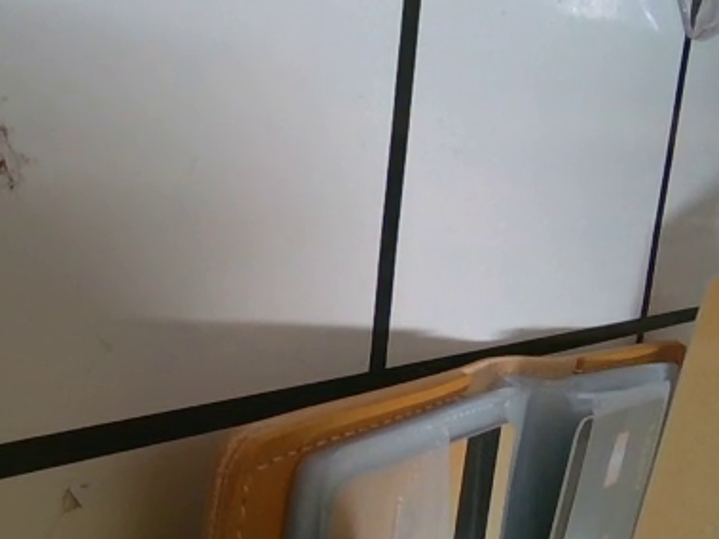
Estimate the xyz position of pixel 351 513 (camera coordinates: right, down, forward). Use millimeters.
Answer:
(-1, 31, 94)

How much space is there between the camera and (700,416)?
180 mm

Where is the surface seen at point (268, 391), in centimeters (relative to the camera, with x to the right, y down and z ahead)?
(-1.3, 1.7, 10.2)

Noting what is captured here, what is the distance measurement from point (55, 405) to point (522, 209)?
9.4 centimetres

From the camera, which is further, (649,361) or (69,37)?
(649,361)

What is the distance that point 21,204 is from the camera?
0.237 feet

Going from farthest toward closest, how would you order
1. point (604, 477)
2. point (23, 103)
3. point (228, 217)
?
1. point (604, 477)
2. point (228, 217)
3. point (23, 103)

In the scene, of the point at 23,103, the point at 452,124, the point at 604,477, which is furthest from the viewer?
the point at 604,477

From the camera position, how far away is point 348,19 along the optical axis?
0.103 metres

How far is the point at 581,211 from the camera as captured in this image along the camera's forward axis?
6.31 inches

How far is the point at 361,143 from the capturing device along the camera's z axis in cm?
10.8

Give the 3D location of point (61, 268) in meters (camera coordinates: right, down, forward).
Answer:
(-0.031, 0.000, 0.076)

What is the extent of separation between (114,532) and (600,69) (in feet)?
0.412

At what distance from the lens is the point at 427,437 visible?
10.8 cm

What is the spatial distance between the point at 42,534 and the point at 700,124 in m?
0.182

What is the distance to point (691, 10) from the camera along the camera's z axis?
0.179 m

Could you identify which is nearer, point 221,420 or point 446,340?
point 221,420

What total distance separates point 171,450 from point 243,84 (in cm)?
4.6

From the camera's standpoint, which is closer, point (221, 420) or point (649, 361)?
point (221, 420)

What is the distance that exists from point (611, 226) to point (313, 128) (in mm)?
94

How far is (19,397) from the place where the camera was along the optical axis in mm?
75

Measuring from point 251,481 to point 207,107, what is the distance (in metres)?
0.044

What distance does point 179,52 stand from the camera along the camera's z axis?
0.274 ft
